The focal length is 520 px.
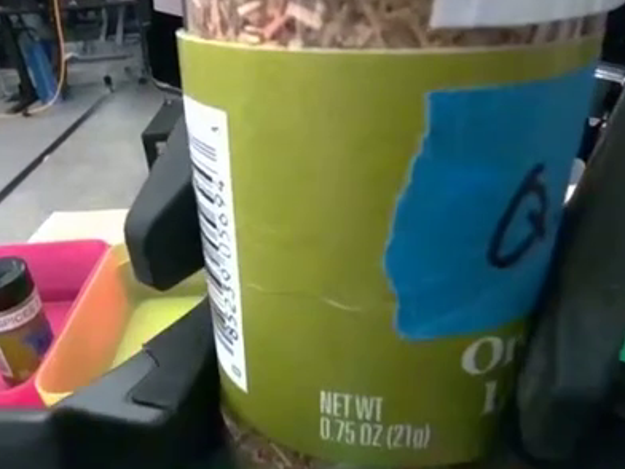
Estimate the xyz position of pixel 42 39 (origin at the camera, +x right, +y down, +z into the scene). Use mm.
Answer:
(-2070, -1495, 3822)

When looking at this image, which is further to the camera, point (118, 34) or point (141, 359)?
point (118, 34)

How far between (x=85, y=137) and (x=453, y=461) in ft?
12.097

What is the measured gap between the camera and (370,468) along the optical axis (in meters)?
0.066

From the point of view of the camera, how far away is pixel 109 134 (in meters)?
3.389

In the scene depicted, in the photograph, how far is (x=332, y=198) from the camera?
0.051 m

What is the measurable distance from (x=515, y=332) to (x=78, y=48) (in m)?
4.961

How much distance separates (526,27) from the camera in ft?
0.149

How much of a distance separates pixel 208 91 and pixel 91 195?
2822 mm

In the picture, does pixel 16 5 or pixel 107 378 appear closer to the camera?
pixel 107 378

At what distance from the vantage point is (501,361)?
0.062 meters

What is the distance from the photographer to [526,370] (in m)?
0.063

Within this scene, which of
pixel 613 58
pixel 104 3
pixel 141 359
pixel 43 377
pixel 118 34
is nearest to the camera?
pixel 141 359

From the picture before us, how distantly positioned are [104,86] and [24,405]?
4511mm

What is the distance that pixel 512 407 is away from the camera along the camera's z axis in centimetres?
6.8

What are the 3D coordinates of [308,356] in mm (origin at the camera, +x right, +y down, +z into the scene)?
(-1, 14, 60)

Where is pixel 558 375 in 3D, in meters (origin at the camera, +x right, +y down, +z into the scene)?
(0.027, 0.016, 0.059)

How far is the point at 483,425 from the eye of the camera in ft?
0.216

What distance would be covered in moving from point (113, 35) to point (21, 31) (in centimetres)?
72.0

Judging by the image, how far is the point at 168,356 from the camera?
0.071 meters

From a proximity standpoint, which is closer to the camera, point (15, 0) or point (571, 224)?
point (571, 224)

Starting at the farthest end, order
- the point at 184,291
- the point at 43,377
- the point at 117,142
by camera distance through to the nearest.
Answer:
the point at 117,142
the point at 184,291
the point at 43,377
